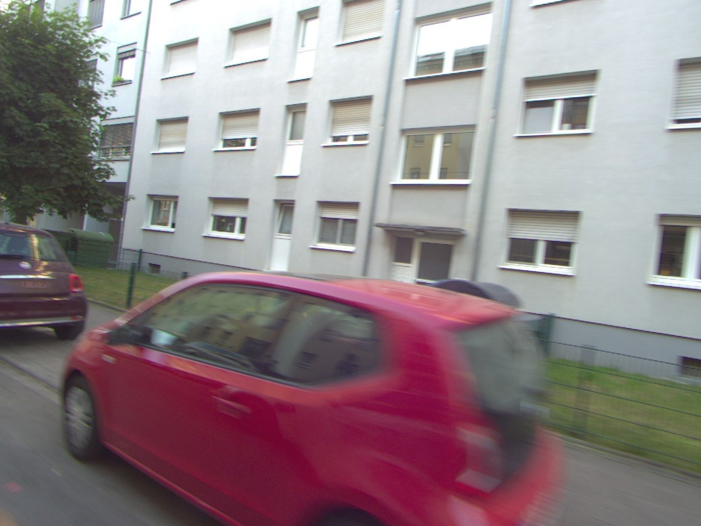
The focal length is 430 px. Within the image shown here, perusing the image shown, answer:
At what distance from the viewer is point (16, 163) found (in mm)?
11319

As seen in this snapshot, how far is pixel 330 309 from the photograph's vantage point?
2.10m

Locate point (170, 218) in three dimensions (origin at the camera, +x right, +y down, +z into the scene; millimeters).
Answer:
(-6745, -1595, 16457)

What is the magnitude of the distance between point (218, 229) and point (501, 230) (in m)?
9.90

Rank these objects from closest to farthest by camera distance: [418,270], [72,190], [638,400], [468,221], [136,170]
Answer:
[638,400]
[468,221]
[418,270]
[72,190]
[136,170]

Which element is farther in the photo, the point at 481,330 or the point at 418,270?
the point at 418,270

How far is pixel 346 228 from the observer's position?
12146 millimetres

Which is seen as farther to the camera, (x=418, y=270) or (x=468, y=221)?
(x=418, y=270)

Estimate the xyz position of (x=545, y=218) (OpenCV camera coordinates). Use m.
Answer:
(4.24, -0.94, 9.27)

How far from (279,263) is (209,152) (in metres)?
4.92

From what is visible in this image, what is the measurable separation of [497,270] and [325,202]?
205 inches

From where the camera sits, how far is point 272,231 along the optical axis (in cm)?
1351

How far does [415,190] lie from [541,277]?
3.67m

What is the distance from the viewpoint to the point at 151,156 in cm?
1699

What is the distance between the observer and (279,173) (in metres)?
13.5

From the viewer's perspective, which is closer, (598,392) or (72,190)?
(598,392)

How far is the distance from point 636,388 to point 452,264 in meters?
4.54

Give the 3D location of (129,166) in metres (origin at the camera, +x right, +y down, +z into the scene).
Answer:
(-8.84, -3.72, 17.74)

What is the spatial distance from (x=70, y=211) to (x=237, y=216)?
15.2 ft

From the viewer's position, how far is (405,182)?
11242 mm

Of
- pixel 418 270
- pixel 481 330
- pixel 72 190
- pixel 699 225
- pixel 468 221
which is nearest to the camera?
pixel 481 330

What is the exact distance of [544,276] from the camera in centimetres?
901

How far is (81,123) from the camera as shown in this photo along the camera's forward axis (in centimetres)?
1426
